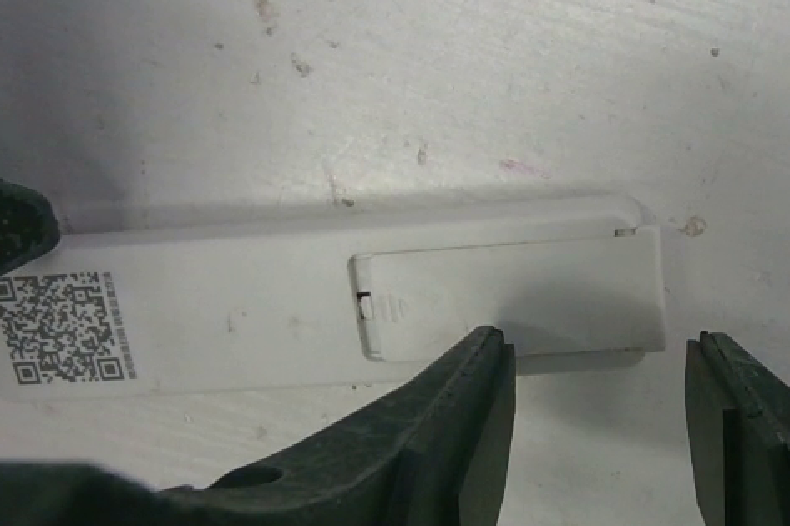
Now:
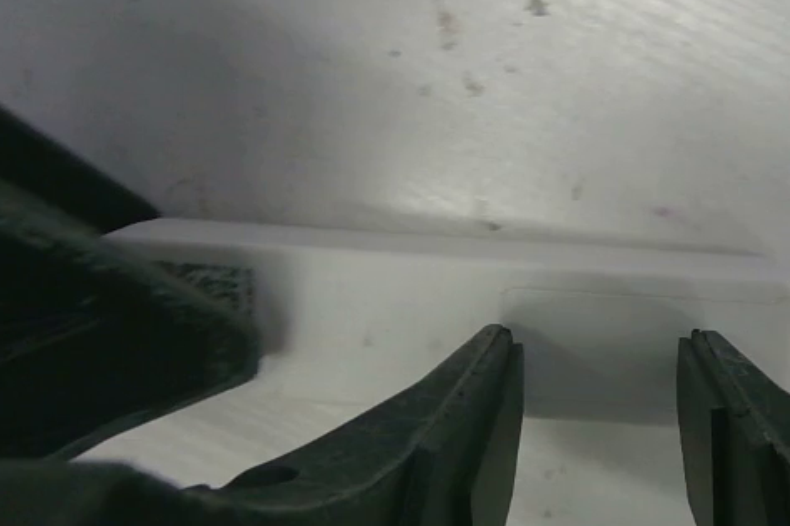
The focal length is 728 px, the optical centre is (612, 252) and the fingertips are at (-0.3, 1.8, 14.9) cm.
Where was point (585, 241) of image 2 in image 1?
[438, 203]
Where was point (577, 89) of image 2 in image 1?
[401, 53]
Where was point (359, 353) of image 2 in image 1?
[224, 339]
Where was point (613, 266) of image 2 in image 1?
[470, 222]
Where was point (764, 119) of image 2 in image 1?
[591, 55]
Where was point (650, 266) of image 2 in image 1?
[506, 217]
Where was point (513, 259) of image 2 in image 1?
[370, 230]
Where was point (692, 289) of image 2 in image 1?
[551, 233]
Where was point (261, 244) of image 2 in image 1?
[122, 248]
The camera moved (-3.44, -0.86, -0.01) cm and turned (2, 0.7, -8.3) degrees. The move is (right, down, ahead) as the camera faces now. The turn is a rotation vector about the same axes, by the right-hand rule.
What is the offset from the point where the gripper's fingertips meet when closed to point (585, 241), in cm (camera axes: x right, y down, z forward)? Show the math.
Same point in image 1: (438, 203)
Lens distortion: small
Corrected for the turn = (438, 203) rotated by (-2, -0.7, 8.3) degrees = (436, 203)
Shift in x = 436 − 585 = -149 px
Pixels from centre = 436 − 612 = -176 px
Depth = (focal length × move right − pixels from centre × move ahead) / shift = (728 × (-3.44) − (-176) × (-0.01)) / (-149) = (-2504.32 − 1.76) / (-149) = -2506.08 / (-149) = 16.8 cm
Right of the camera = (x − centre x) × depth / focal length = (585 − 612) × 16.8 / 728 = -0.6 cm
Down from the camera = (y − centre y) × depth / focal length = (241 − 252) × 16.8 / 728 = -0.3 cm
From the fingertips = (right, down, depth) − fingertips = (-0.6, -0.3, 16.8) − (-0.3, 1.8, 14.9) = (-0.3, -2.1, 1.9) cm
If I closed now, would that point be between the fingertips? no
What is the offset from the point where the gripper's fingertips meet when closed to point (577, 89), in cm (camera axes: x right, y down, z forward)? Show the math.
Same point in image 1: (401, 53)
Lens distortion: small
Corrected for the turn = (401, 53) rotated by (-2, -0.7, 8.3) degrees = (422, 51)
Shift in x = 422 − 577 = -155 px
Pixels from centre = 422 − 612 = -190 px
Depth = (focal length × move right − pixels from centre × move ahead) / shift = (728 × (-3.44) − (-190) × (-0.01)) / (-155) = (-2504.32 − 1.9) / (-155) = -2506.22 / (-155) = 16.2 cm
Right of the camera = (x − centre x) × depth / focal length = (577 − 612) × 16.2 / 728 = -0.8 cm
Down from the camera = (y − centre y) × depth / focal length = (89 − 252) × 16.2 / 728 = -3.6 cm
From the fingertips = (right, down, depth) − fingertips = (-0.8, -3.6, 16.2) − (-0.3, 1.8, 14.9) = (-0.5, -5.4, 1.3) cm
If I closed now, would that point be between the fingertips? no
